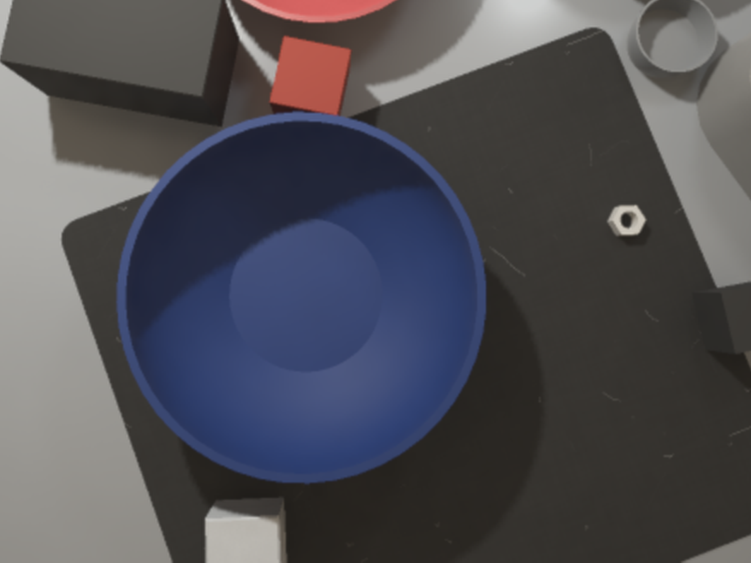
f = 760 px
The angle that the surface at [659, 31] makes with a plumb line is 90 degrees.
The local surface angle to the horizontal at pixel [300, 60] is 0 degrees.
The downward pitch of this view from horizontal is 87 degrees.
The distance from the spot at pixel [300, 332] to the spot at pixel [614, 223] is 19 centimeters.
